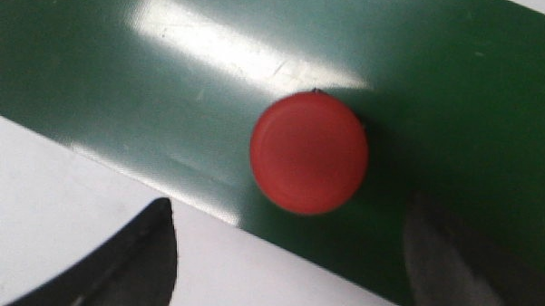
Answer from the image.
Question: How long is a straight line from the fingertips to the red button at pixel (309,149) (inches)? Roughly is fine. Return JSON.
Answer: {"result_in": 1}

